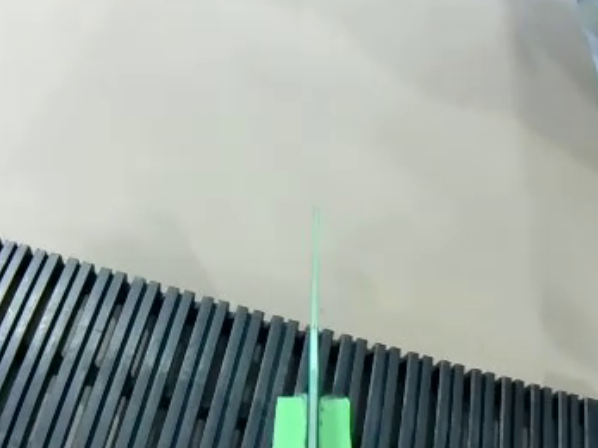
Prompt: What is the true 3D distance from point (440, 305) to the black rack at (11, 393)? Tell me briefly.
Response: approx 8.4 inches

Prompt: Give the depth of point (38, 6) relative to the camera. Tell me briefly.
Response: 15.7 inches from the camera.

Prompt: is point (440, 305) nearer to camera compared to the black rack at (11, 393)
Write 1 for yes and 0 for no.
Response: 0

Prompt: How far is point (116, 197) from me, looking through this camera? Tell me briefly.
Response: Estimated at 12.4 inches.

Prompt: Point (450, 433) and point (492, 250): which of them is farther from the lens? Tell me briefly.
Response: It would be point (492, 250).

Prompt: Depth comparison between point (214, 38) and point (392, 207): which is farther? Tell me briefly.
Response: Looks like point (214, 38).

